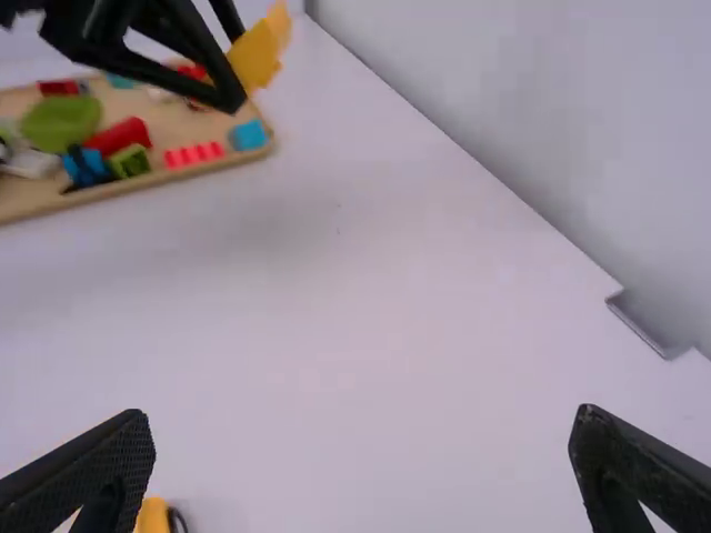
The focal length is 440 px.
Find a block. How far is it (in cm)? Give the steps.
Pixel: (248, 136)
Endpoints: (231, 143), (264, 130)
Apparent size = √((264 − 231)² + (143 − 130)²) = 35 px
Real size ≈ 3.9 cm
Depth = focal length × real size ÷ apparent size = 440 × 3.9 ÷ 35 = 49.0 cm
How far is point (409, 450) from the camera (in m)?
0.281
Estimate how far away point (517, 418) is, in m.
0.298
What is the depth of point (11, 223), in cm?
40.6
